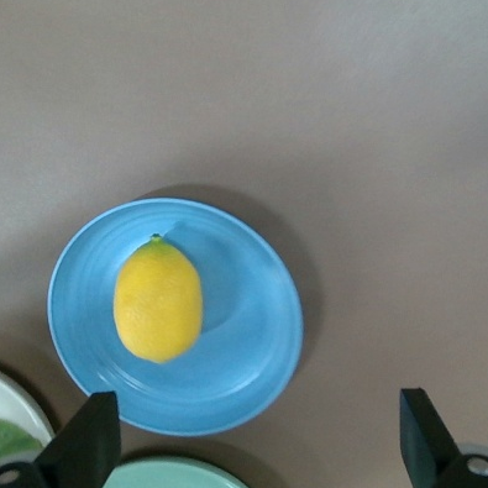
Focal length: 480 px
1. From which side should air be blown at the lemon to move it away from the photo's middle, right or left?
right
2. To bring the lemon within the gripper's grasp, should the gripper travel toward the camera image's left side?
yes
